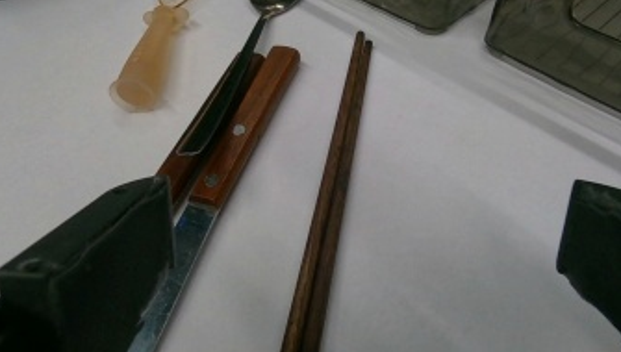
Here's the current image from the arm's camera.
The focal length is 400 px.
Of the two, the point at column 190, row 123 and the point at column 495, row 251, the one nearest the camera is the point at column 495, row 251.
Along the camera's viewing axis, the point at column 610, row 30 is 159 mm out.
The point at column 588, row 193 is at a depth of 76 mm.
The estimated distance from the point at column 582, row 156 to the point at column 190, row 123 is 174 mm.
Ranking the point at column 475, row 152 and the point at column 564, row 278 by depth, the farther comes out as the point at column 475, row 152.
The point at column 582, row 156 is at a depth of 163 mm.
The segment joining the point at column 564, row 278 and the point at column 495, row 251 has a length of 23 mm.
